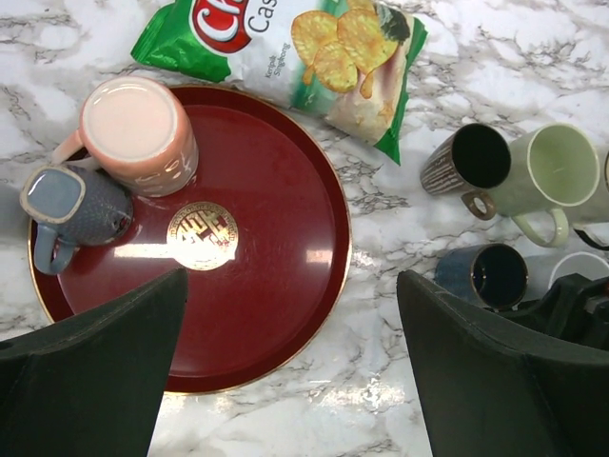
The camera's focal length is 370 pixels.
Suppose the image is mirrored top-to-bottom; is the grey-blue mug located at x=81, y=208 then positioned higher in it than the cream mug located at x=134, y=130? yes
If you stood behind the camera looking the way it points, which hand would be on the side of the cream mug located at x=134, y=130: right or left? left
